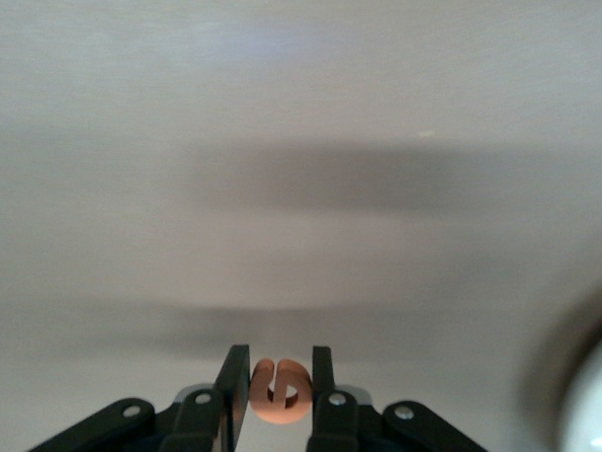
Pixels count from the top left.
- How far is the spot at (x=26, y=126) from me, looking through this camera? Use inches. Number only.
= 6.7
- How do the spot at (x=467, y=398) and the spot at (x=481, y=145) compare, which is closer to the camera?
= spot at (x=481, y=145)
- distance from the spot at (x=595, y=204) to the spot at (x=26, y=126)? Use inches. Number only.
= 10.6
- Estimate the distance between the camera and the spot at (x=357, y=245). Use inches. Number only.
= 7.6
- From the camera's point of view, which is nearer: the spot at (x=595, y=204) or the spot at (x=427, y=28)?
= spot at (x=427, y=28)
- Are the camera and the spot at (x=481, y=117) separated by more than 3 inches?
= yes
